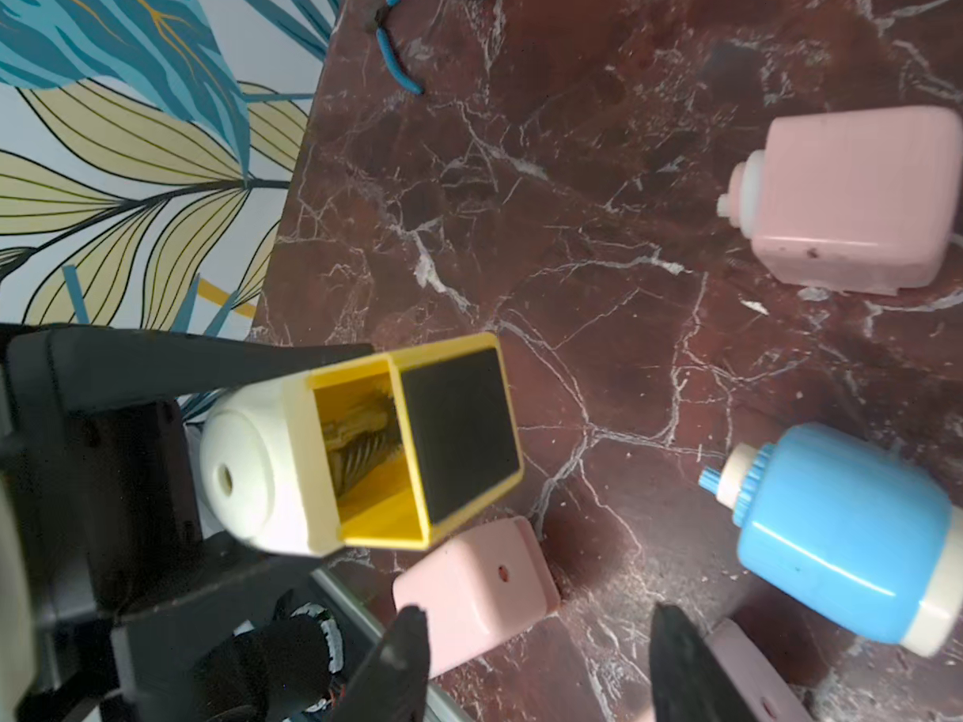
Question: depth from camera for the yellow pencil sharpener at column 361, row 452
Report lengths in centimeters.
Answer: 17.5 centimeters

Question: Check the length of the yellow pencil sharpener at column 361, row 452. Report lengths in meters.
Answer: 0.093 meters

